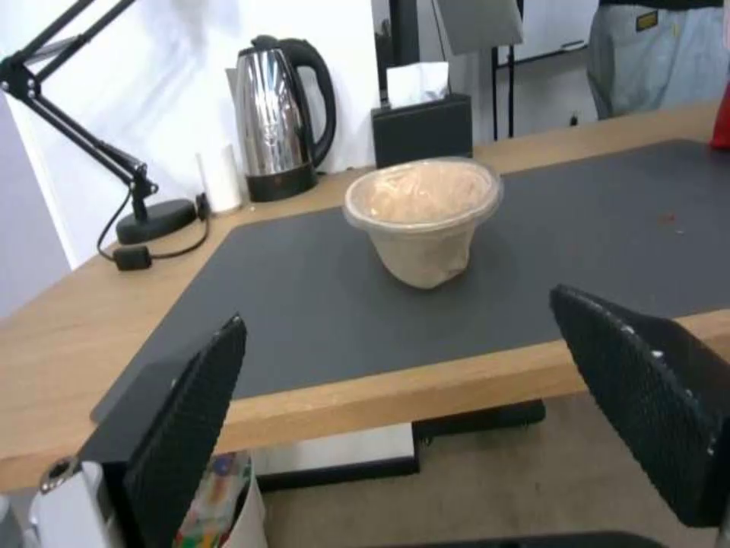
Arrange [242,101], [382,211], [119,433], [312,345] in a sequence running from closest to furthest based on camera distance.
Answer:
[119,433] < [312,345] < [382,211] < [242,101]

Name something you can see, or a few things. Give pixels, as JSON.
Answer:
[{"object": "beige paper bowl", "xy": [423, 217]}]

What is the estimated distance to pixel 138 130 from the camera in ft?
2.75

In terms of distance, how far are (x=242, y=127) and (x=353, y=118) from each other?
0.815 feet

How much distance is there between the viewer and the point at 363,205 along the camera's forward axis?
415 millimetres

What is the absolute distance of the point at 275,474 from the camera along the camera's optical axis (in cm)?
116.0

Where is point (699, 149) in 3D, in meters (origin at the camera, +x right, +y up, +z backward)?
(0.505, 0.145, -0.552)

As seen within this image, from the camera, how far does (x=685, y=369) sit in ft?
0.25

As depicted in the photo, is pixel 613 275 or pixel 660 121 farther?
pixel 660 121

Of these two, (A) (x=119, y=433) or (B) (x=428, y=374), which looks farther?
(B) (x=428, y=374)

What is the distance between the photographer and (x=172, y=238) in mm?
650

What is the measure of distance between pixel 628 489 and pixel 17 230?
1628 mm

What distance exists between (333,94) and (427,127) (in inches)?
7.91

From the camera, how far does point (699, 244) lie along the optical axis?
328mm

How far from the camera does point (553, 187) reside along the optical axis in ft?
1.68

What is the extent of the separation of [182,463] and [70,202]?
1.08m

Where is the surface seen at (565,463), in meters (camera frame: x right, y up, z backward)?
(0.605, -0.420, -1.103)

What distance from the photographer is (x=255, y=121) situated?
697mm
